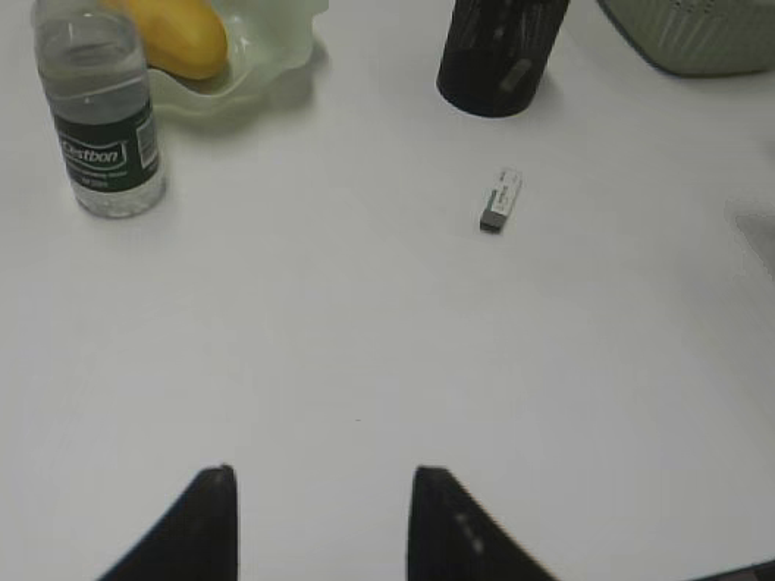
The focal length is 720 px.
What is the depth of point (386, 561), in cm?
36.1
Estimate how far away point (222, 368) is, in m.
0.422
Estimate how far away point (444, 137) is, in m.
0.574
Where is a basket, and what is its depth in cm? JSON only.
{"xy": [692, 37], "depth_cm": 61.0}
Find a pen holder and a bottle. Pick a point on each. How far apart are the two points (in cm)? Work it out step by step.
Pen holder: pixel (499, 43), depth ≈ 53.5 cm
Bottle: pixel (88, 47), depth ≈ 38.9 cm
Offset across the image ≈ 26.4 cm
Depth offset = 53.5 − 38.9 = 14.6 cm
Total distance = √(offset across the image² + depth offset²) = √(26.4² + 14.6²) = 30.2 cm
